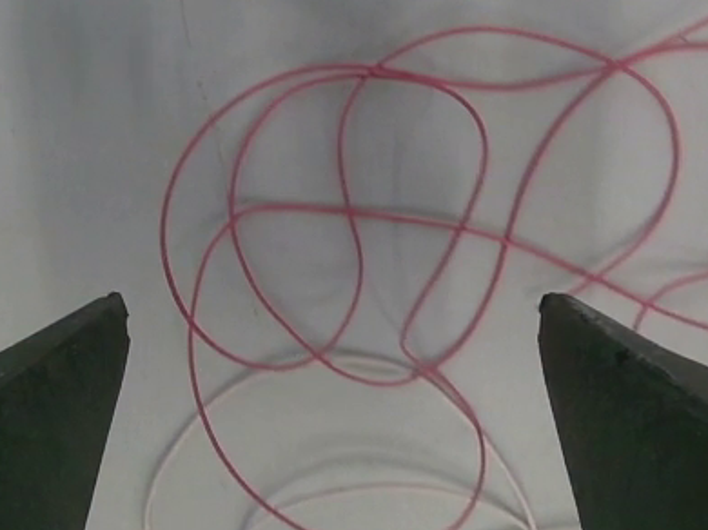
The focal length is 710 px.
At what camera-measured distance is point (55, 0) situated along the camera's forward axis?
17.0 centimetres

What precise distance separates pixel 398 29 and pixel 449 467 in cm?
12.4

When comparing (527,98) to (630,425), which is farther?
(527,98)

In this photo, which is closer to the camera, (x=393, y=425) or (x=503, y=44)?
(x=503, y=44)

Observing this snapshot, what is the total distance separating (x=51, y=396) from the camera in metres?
0.111

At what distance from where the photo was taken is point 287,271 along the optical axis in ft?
0.627

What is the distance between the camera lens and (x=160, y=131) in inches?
7.06

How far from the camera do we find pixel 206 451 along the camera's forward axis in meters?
0.205

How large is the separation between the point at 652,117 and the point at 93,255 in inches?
5.98

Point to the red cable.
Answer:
[378, 77]

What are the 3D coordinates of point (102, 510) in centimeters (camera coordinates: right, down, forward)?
(-7.4, 7.2, 20.9)

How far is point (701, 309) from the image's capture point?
200 millimetres

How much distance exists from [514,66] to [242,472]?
136 millimetres

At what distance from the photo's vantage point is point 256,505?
21.0cm

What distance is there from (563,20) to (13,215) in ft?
0.494

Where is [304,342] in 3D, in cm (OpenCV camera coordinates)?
(-1.4, 2.1, 19.6)

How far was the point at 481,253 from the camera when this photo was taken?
0.632 ft

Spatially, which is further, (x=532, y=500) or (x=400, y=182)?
(x=532, y=500)
